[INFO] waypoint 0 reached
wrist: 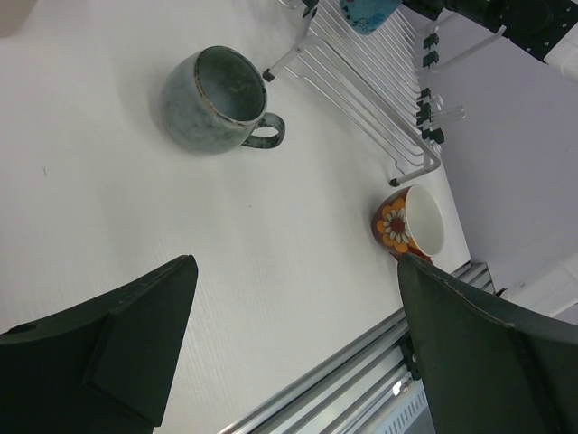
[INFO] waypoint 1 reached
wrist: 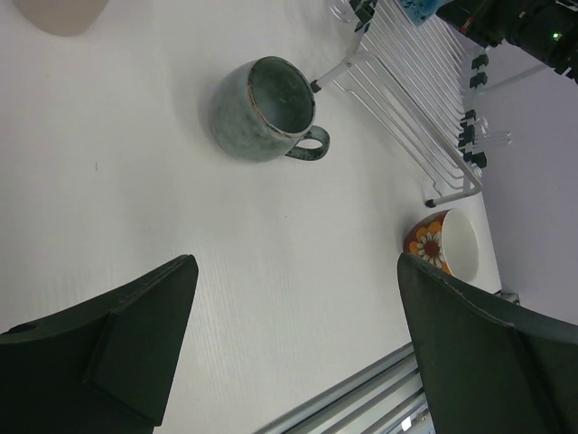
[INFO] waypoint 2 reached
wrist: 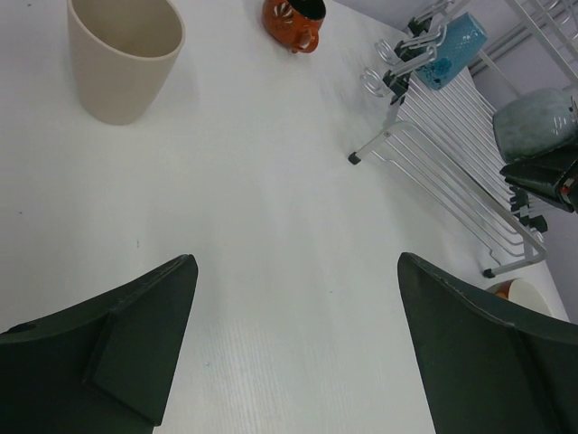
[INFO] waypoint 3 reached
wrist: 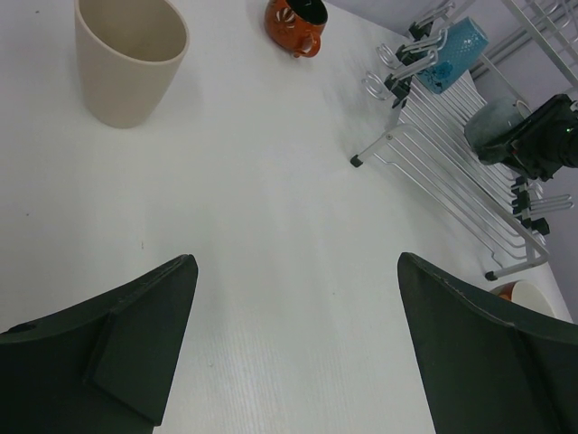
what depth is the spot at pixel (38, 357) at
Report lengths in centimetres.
~6.1 cm

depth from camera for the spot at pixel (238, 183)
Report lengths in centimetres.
~37.7 cm

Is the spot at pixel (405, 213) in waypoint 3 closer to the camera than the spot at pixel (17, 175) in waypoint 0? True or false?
false

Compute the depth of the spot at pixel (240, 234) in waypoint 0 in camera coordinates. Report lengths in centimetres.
~40.4 cm

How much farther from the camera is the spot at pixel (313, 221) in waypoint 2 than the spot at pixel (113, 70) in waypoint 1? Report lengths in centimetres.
8.8 cm

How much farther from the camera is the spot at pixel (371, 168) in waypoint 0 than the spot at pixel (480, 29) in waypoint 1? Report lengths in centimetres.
11.8 cm

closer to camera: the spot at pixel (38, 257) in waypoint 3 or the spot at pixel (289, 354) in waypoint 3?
the spot at pixel (38, 257) in waypoint 3

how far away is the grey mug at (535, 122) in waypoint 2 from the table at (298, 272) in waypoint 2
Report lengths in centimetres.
~35.0 cm

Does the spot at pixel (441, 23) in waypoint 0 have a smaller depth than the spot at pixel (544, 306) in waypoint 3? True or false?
false

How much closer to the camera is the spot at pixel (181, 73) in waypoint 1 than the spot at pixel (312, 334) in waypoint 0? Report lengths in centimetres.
8.0 cm

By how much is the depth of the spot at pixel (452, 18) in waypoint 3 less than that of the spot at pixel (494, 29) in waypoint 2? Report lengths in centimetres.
18.3 cm

